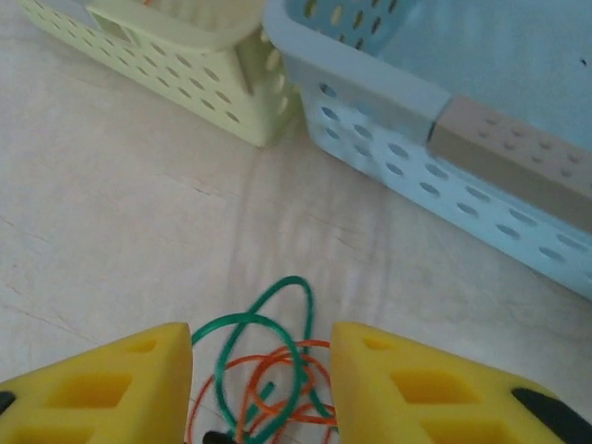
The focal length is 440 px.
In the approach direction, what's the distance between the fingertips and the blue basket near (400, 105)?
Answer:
4.3 cm
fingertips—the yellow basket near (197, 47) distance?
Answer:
9.0 cm
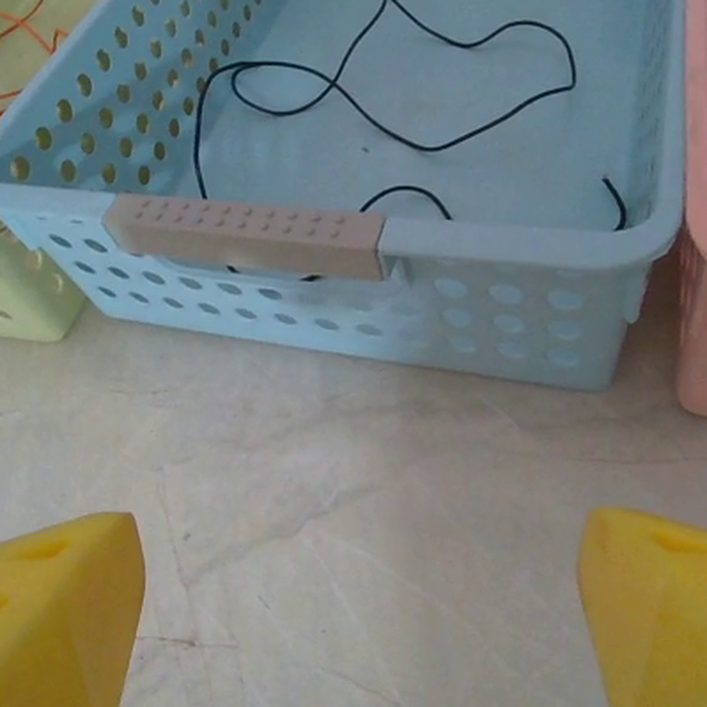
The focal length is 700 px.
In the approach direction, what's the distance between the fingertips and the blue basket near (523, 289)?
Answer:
8.4 cm
